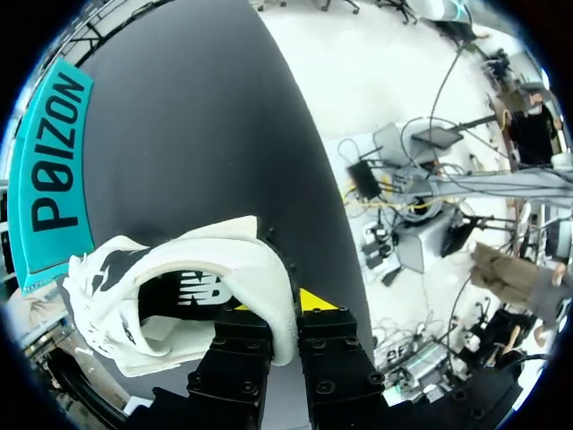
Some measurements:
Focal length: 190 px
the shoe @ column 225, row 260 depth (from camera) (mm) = 91
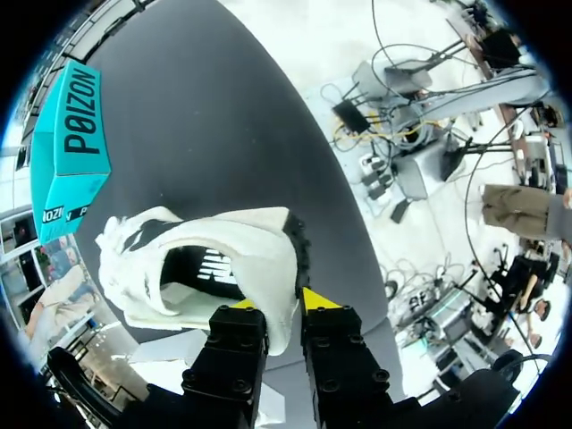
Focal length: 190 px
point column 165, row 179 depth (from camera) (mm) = 276
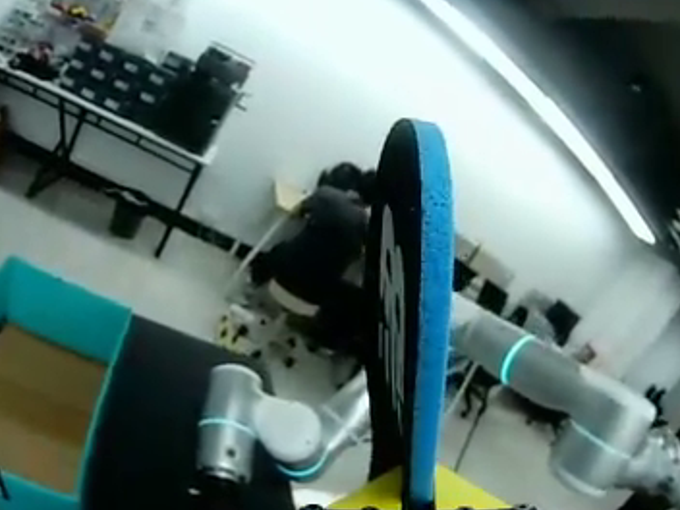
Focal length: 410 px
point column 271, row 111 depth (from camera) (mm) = 2923
